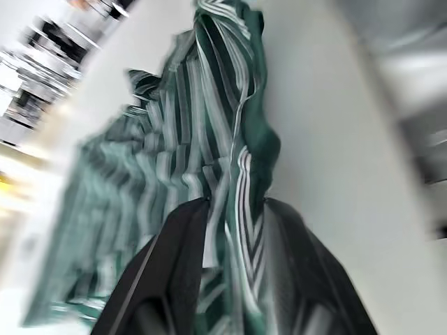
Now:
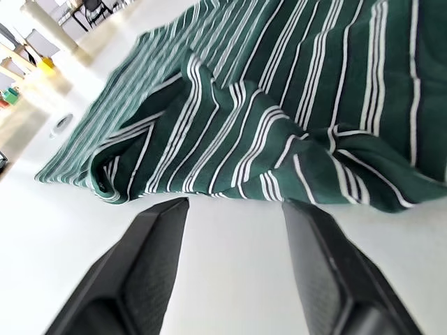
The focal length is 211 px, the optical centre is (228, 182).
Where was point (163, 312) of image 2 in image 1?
on the gripper
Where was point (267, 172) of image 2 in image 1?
moved
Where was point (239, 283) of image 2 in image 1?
out of view
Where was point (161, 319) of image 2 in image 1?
on the gripper
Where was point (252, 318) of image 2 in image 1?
out of view
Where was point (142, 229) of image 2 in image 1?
on the gripper
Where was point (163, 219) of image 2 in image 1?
on the gripper
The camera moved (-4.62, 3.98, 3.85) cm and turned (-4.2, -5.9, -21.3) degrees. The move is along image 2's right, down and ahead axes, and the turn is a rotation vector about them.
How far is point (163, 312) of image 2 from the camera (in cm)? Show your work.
Match in image 1: it moves with the camera, so can't triangulate
Depth ≈ 7.2 cm
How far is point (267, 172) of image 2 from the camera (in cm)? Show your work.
Match in image 1: it moved, so can't triangulate
Depth ≈ 13.7 cm
